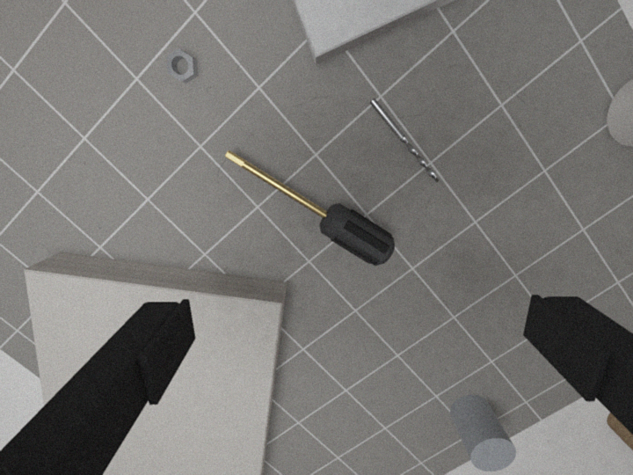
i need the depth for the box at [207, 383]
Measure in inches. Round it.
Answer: 8
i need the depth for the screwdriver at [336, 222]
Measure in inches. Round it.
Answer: 7
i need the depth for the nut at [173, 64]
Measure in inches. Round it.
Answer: 7
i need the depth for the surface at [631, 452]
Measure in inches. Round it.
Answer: 10
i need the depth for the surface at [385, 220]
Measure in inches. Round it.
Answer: 8
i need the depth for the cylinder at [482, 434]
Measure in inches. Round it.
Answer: 8
